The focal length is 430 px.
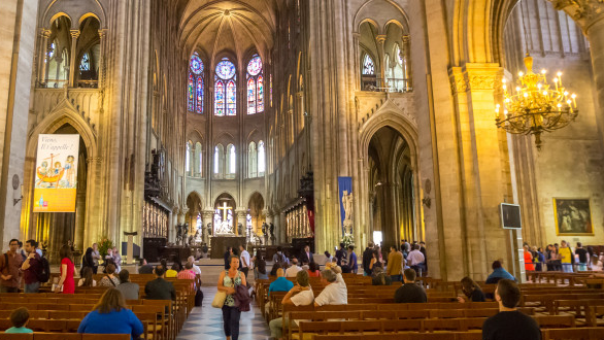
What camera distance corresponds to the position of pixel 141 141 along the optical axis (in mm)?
18881

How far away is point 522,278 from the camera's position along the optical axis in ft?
31.8

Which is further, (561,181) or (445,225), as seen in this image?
(561,181)

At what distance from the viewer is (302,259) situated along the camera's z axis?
14.6 metres

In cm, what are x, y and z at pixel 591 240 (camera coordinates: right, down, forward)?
(1249, 319, 2116)

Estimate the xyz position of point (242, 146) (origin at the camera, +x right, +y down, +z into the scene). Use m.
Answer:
(-5.84, -2.16, 41.09)

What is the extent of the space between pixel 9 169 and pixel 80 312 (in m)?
5.72

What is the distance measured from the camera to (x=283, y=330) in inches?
196

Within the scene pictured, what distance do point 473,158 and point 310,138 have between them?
39.1 feet

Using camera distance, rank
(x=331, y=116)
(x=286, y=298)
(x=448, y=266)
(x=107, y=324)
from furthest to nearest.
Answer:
(x=331, y=116), (x=448, y=266), (x=286, y=298), (x=107, y=324)

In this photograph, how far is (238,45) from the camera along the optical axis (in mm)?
41920

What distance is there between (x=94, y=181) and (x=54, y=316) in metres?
14.8

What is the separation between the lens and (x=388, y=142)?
27317 mm

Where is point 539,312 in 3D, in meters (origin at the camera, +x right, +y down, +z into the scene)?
(3.08, 1.91, 6.19)

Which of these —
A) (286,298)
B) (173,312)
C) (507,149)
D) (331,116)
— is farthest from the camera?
(331,116)

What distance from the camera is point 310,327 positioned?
154 inches

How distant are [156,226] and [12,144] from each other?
15.9 metres

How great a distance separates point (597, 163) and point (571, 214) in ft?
9.10

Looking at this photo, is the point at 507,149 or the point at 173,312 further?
the point at 507,149

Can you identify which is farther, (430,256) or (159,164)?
(159,164)

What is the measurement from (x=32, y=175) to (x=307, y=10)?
52.0 feet

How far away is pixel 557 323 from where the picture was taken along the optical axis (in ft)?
14.5

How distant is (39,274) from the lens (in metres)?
6.62
